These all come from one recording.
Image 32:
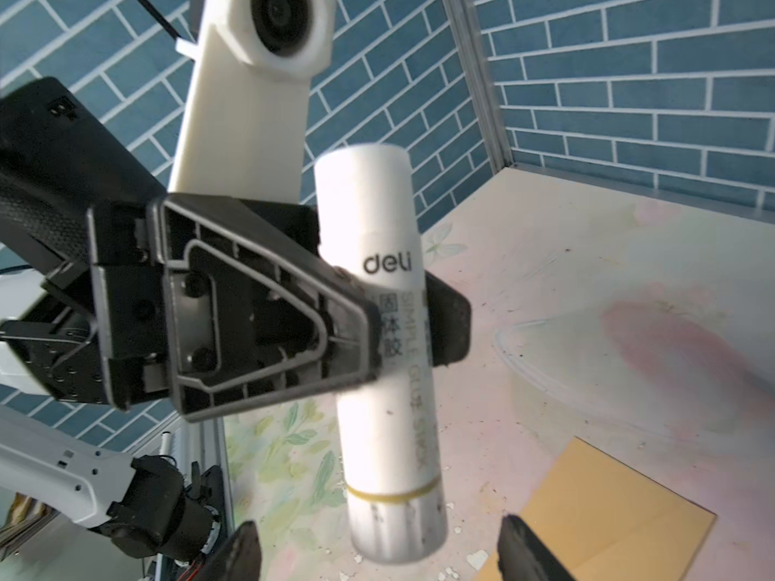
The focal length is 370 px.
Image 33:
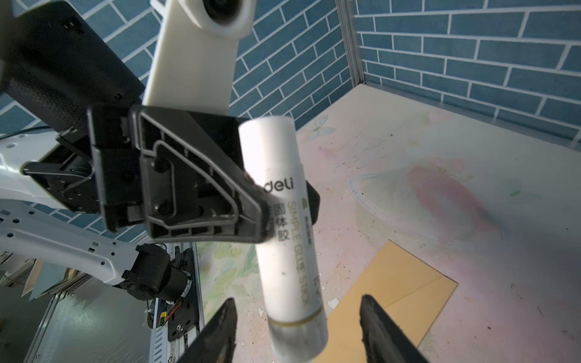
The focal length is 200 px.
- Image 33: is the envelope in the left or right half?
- right
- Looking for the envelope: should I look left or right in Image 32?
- right
